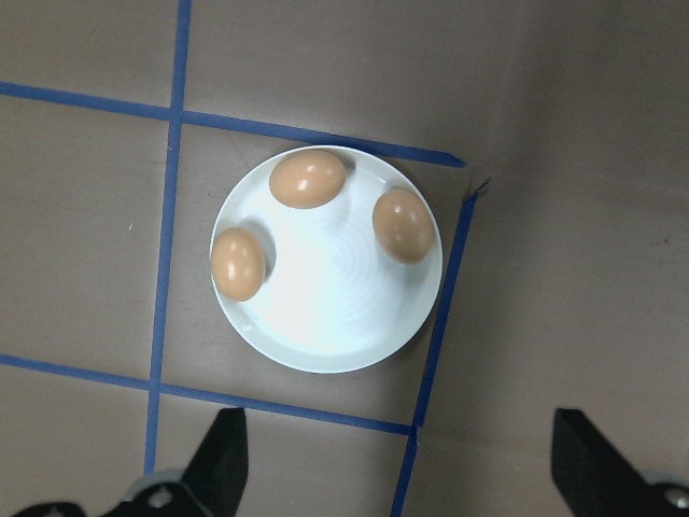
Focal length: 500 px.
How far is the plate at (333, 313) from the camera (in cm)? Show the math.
Physical span ≈ 18.5 cm
Opposite edges: (313, 147), (341, 371)
Span in pixels = sqrt((341 - 313)^2 + (371 - 147)^2) = 226 px
Distance from the camera = focal length * physical span / span in pixels = 500 * 18.5 / 226 = 40.9 cm
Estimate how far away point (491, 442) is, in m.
0.439
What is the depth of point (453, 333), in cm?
41.7
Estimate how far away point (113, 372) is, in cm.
44.6
